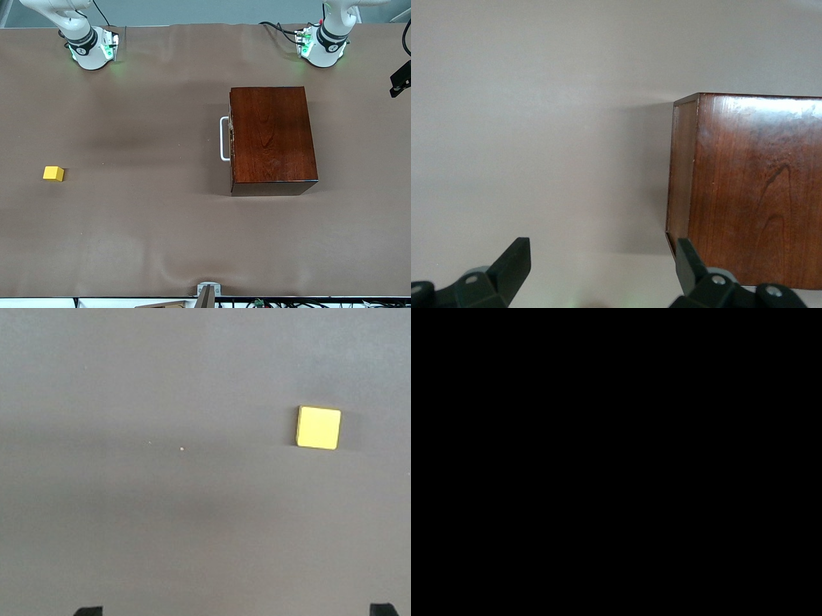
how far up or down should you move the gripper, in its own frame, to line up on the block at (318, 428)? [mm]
39 mm up
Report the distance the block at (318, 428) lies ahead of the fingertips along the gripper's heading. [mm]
411 mm
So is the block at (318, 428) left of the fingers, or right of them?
Right
